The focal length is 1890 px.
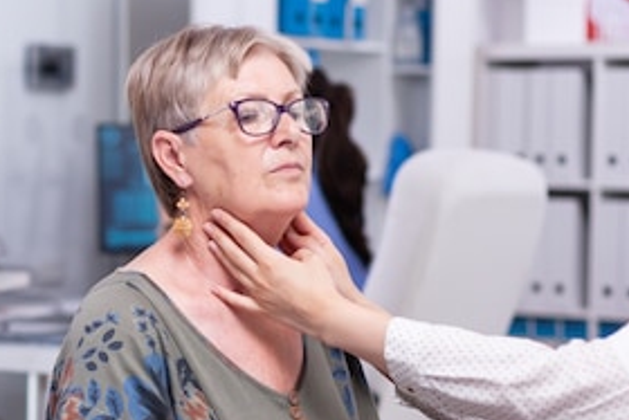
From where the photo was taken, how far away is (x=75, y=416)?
2082mm

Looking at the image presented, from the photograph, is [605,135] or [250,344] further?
[605,135]

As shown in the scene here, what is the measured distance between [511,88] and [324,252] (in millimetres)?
3245

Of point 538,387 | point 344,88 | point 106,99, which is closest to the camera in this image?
point 538,387

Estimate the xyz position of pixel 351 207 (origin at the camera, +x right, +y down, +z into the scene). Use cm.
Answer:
(9, -1, 464)

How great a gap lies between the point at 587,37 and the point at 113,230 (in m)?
1.79

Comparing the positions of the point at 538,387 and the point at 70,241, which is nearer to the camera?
the point at 538,387

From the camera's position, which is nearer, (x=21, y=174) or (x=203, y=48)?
(x=203, y=48)

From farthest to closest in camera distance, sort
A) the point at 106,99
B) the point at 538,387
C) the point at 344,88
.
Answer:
the point at 106,99 > the point at 344,88 > the point at 538,387

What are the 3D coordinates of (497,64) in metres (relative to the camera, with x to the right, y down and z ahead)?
(0.55, -0.44, 5.73)

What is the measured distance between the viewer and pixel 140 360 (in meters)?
2.15

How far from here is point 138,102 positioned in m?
2.37

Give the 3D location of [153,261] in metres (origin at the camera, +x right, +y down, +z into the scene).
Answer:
(-0.20, 0.06, 2.31)

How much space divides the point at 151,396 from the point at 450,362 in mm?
349

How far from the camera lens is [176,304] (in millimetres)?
2254

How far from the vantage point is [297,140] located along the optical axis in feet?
7.63

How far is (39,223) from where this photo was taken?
5.45m

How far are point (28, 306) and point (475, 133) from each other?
167 cm

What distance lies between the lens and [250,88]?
7.59 ft

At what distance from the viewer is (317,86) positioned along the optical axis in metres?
4.72

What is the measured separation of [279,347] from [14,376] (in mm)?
3167

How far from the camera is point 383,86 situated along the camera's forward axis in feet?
19.5

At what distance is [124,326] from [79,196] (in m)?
3.46
